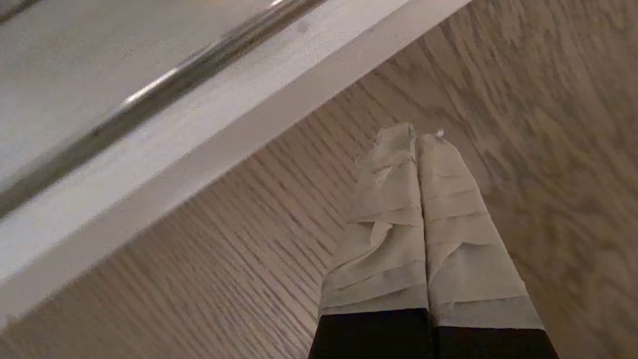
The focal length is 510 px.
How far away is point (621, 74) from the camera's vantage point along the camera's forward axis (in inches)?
10.49

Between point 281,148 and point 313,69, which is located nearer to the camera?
point 313,69

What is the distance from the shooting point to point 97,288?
210mm

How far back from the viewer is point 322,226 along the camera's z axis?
233mm

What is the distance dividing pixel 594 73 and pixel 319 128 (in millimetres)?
158

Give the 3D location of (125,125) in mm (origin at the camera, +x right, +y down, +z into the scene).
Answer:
(-53, -15, 145)

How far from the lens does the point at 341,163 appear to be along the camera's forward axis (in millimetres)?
230

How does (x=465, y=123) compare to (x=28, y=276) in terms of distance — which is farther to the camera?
(x=465, y=123)

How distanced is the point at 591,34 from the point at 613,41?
16 mm

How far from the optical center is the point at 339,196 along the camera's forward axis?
0.764 ft

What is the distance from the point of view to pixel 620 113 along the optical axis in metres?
0.273

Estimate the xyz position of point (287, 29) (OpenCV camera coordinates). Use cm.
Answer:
(-0.9, -4.5, 15.2)

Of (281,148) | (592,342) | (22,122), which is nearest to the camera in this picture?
(22,122)

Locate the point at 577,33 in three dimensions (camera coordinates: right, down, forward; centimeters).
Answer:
(13.6, -7.7, 25.1)

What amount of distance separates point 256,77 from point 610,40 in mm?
211

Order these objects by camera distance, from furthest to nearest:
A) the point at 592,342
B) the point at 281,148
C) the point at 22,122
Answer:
the point at 592,342 → the point at 281,148 → the point at 22,122

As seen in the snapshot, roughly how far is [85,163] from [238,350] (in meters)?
0.125

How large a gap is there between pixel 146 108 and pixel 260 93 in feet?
0.107

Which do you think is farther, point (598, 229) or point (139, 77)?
point (598, 229)

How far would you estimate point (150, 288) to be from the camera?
0.216m

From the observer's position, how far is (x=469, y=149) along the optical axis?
0.248m

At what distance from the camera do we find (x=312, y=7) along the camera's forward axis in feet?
0.499

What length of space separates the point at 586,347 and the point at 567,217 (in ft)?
0.306
